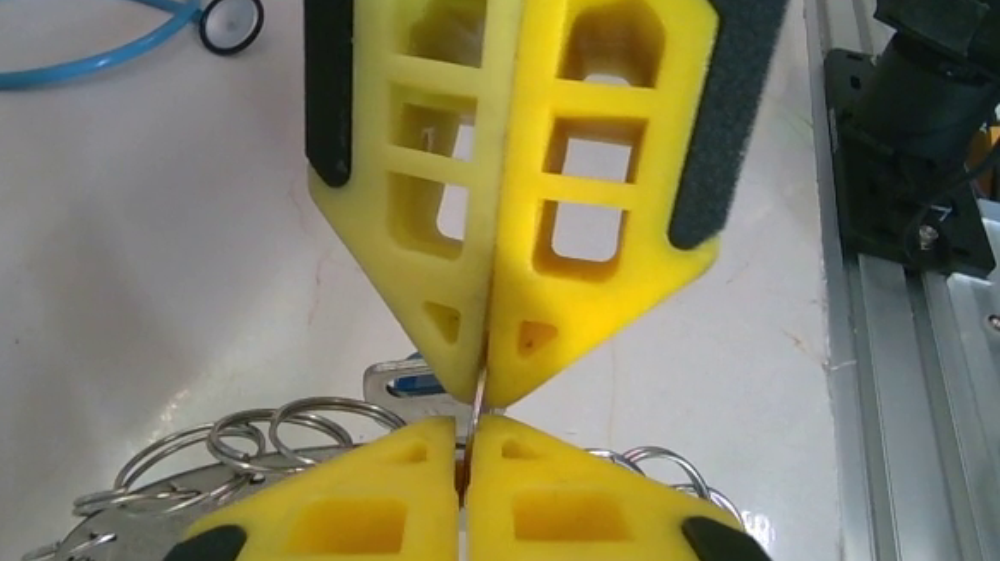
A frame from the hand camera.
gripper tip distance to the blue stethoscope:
15.9 in
